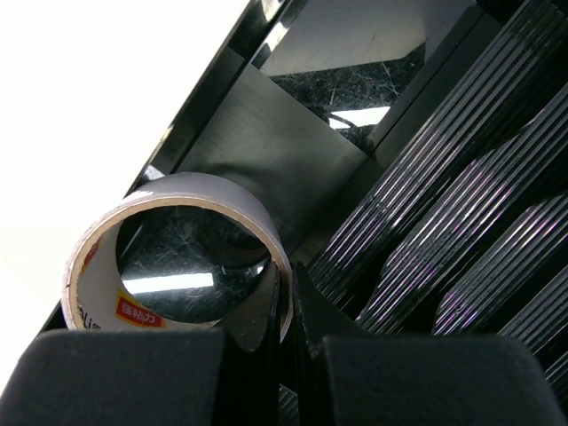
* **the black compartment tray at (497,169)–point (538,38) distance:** 6.8 cm
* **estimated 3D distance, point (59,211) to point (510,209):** 27.0 cm
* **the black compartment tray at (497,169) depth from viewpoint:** 19.4 cm
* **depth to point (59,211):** 21.3 cm
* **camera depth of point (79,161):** 20.4 cm
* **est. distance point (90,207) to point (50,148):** 4.0 cm
